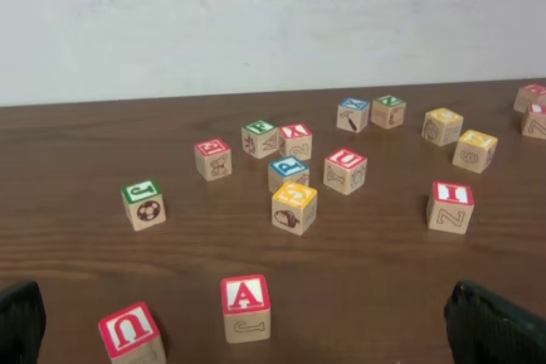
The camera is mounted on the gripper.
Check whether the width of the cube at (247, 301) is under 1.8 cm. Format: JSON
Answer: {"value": false}
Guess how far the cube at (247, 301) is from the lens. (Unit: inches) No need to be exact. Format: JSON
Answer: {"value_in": 10}
